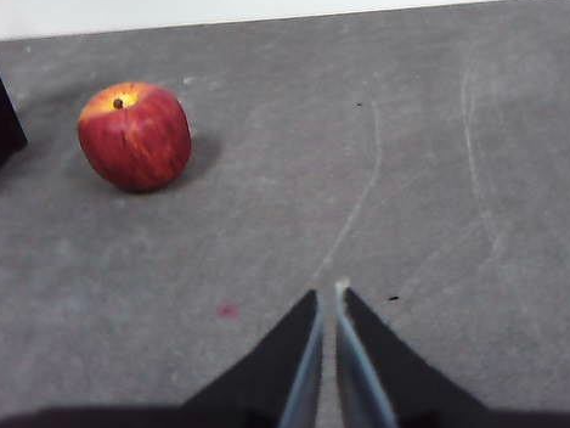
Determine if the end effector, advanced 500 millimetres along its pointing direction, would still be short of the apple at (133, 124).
No
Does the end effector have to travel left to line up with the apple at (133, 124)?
Yes
